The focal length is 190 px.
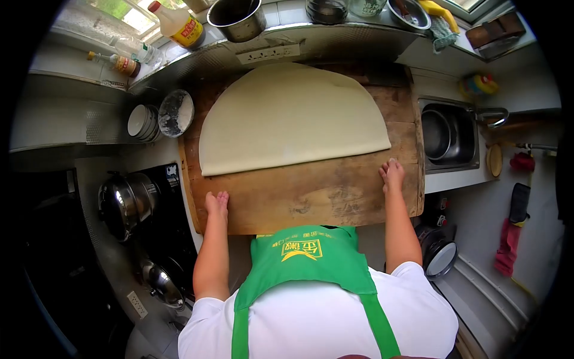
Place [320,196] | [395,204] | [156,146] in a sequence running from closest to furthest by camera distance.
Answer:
[395,204]
[320,196]
[156,146]

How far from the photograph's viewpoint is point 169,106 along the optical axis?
607 millimetres

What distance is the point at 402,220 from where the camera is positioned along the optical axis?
408mm

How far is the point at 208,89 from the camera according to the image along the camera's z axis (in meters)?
0.610

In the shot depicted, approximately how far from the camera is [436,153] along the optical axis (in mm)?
723

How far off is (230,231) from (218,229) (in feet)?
0.701

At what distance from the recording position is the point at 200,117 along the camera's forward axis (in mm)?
636

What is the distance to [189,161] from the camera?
669 mm

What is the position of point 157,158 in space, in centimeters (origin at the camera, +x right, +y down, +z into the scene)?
(-64.9, -9.6, 73.3)

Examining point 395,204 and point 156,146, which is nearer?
point 395,204

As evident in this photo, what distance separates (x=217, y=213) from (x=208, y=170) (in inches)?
8.00

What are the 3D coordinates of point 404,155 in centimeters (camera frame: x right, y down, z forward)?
(41.8, -8.2, 57.8)

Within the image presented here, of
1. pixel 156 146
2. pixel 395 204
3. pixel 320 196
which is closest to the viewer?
pixel 395 204

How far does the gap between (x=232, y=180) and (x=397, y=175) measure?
566 mm

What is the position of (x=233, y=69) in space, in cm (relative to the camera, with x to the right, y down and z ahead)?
(-20.4, -39.4, 56.5)

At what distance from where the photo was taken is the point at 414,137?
0.569 meters

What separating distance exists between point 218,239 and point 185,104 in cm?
51.1

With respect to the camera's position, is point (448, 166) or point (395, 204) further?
point (448, 166)

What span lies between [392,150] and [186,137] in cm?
79.6

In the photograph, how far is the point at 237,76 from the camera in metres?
0.593

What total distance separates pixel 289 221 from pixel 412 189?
1.619 feet

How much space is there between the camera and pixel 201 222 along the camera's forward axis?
27.59 inches
